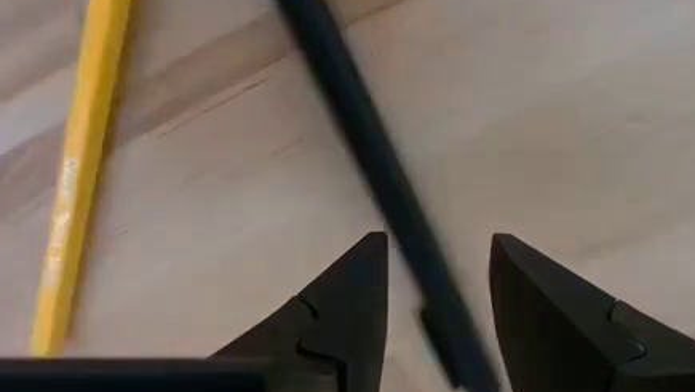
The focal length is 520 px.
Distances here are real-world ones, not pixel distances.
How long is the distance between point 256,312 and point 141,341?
1.25 inches

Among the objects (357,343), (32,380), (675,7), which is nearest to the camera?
(32,380)

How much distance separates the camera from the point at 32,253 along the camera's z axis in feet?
0.436

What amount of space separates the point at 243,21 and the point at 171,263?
0.062 metres

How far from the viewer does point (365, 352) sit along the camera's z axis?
0.072 meters

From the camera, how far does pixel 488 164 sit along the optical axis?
12.0 centimetres

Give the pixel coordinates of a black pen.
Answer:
[363,165]

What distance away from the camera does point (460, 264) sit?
0.132 m

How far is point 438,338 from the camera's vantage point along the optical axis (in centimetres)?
14.2

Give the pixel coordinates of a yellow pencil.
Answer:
(87, 132)

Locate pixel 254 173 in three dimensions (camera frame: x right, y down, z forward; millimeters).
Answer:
(-21, -5, 123)

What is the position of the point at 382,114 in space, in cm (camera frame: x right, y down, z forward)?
(0.8, -1.8, 11.5)

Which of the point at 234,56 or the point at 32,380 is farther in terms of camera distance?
the point at 234,56

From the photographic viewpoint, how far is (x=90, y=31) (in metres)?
0.108

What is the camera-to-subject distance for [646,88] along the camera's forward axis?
112 millimetres

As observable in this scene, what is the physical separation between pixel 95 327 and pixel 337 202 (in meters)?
0.072

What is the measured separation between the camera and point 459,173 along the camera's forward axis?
12.1cm

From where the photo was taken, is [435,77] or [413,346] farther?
[413,346]
